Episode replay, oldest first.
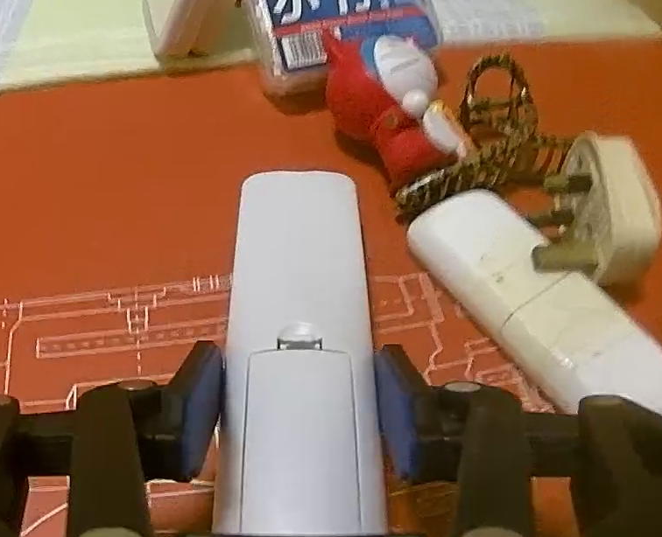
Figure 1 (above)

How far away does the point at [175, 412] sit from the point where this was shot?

The distance from the camera to the point at [175, 412] is 11.0 centimeters.

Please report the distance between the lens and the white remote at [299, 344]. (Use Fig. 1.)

Seen from the camera, the white remote at [299, 344] lies at a depth of 15.6 centimeters.

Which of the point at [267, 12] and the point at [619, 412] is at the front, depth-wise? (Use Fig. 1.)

Of the point at [619, 412] and the point at [267, 12], the one nearer the lens is the point at [619, 412].

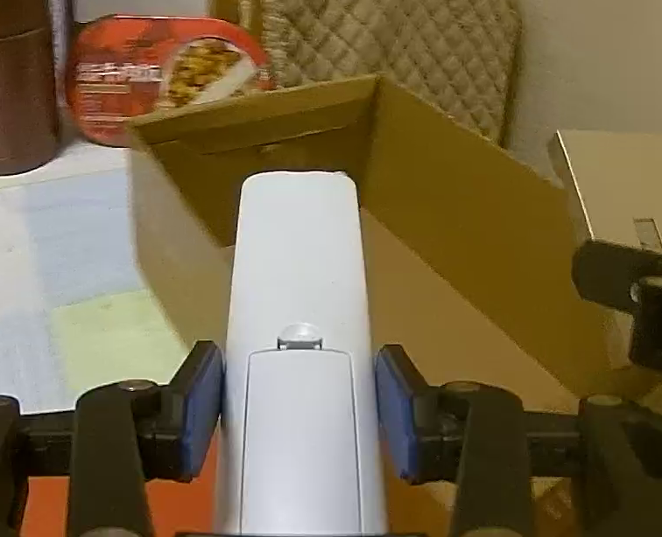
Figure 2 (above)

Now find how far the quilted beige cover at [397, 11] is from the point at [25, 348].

Measured point to point, the point at [25, 348] and the quilted beige cover at [397, 11] are 59.0 centimeters apart.

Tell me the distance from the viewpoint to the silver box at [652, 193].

The silver box at [652, 193] appears at a camera distance of 20.9 centimeters.

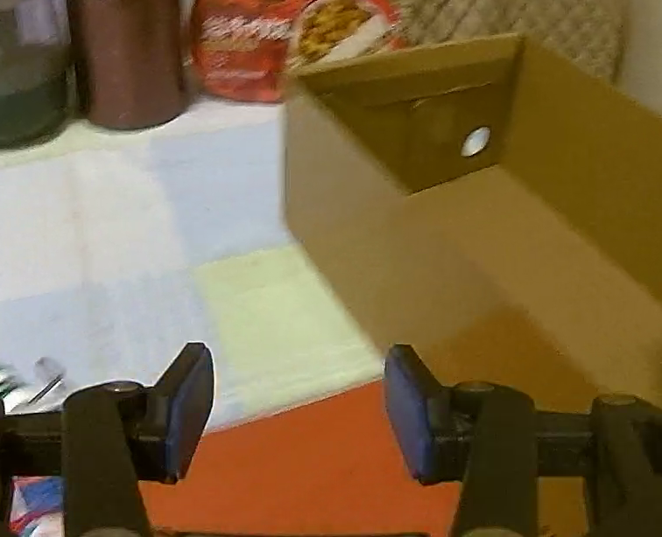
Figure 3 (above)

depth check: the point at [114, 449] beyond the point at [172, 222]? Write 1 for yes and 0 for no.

0

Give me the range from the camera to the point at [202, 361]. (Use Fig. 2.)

As far as I can tell, the point at [202, 361] is 13.9 centimeters from the camera.

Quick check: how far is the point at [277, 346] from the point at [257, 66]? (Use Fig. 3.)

The distance from the point at [277, 346] to the point at [257, 66] is 31.8 centimeters.

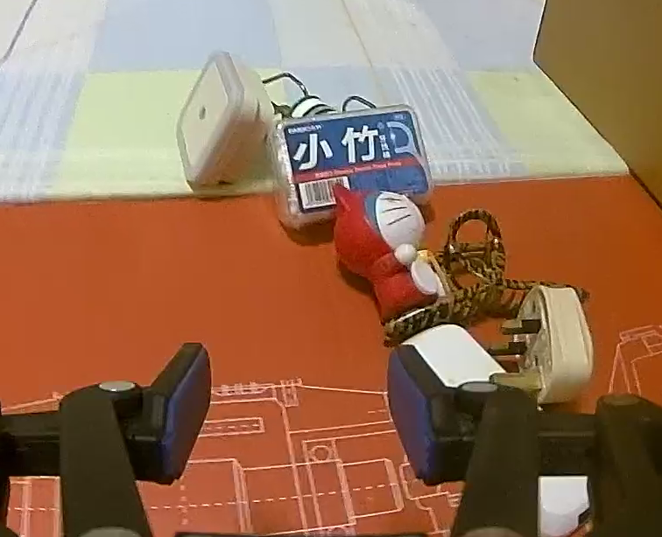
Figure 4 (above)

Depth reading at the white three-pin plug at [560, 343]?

The estimated depth of the white three-pin plug at [560, 343] from the camera is 26.4 centimeters.

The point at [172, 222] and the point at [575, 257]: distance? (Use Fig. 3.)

Measured point to point, the point at [172, 222] and the point at [575, 257] are 30.9 centimeters apart.

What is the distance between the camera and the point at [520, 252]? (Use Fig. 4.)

As far as I can tell, the point at [520, 252] is 36.3 centimeters from the camera.

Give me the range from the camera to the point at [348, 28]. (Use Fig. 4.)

The point at [348, 28] has a depth from the camera of 53.0 centimeters.

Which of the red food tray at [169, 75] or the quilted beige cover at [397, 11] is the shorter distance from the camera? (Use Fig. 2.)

Between the red food tray at [169, 75] and the quilted beige cover at [397, 11], the lens is nearest to the red food tray.

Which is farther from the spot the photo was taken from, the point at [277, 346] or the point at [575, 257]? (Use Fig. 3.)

Between the point at [277, 346] and the point at [575, 257], the one lying at greater depth is the point at [575, 257].

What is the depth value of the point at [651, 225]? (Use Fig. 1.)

The depth at the point at [651, 225] is 19.6 centimeters.

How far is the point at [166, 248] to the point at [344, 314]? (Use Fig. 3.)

The estimated distance from the point at [344, 314] to the point at [166, 248] is 13.8 centimeters.

